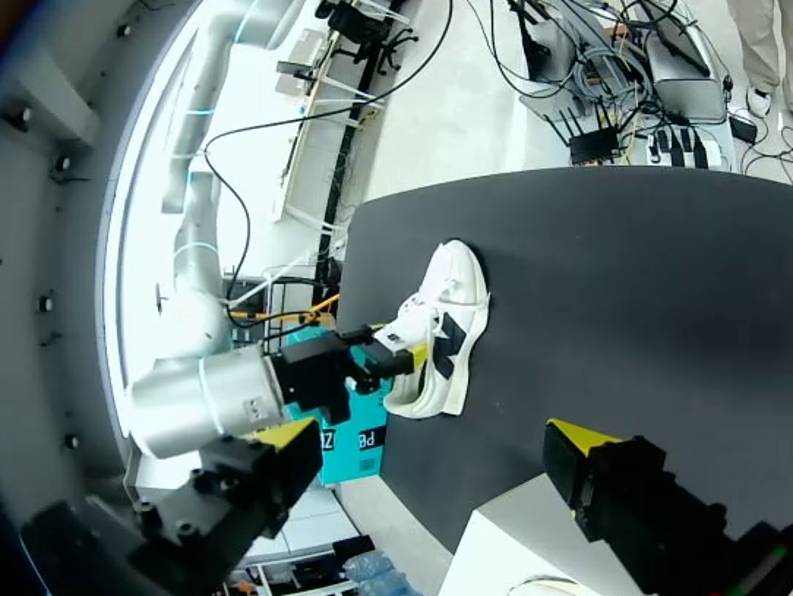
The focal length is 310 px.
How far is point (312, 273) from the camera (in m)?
3.276
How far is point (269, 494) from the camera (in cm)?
6.7
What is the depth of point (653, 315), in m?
0.269
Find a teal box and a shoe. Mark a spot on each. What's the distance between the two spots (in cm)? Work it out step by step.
Teal box: pixel (351, 444), depth ≈ 63.6 cm
Shoe: pixel (439, 324), depth ≈ 46.3 cm
Gap across the image ≈ 34.0 cm
Depth gap = 63.6 - 46.3 = 17.3 cm
Straight-line distance = sqrt(gap across the image^2 + depth gap^2) = sqrt(34.0^2 + 17.3^2) = 38.1 cm
